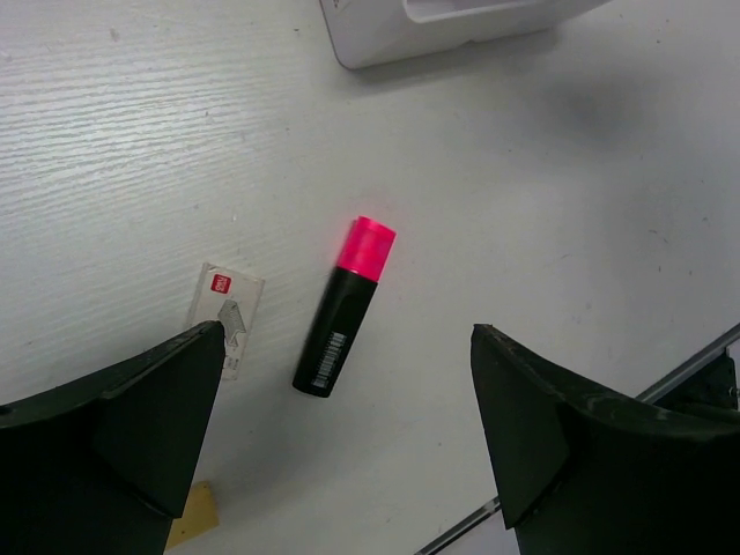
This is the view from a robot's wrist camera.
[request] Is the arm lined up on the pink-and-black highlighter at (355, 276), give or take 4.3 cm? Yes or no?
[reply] no
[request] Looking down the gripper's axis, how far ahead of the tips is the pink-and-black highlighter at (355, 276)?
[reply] 8.3 cm
